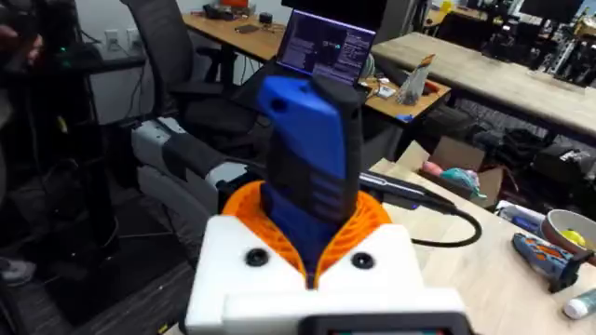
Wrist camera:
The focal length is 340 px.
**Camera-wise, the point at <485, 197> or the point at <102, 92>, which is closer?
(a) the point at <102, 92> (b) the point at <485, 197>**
b

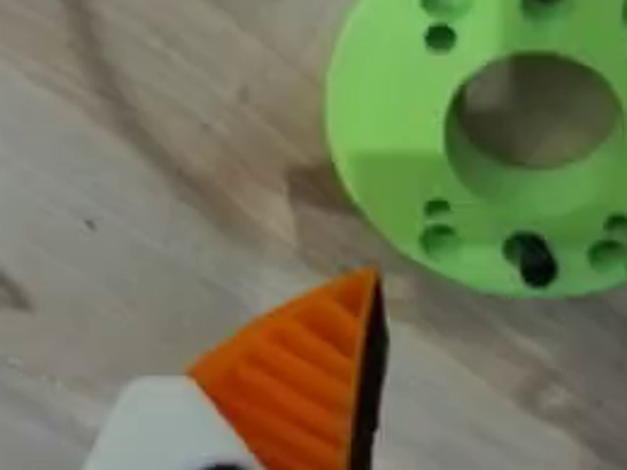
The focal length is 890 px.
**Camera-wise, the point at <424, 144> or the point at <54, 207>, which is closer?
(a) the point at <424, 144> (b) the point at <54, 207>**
a

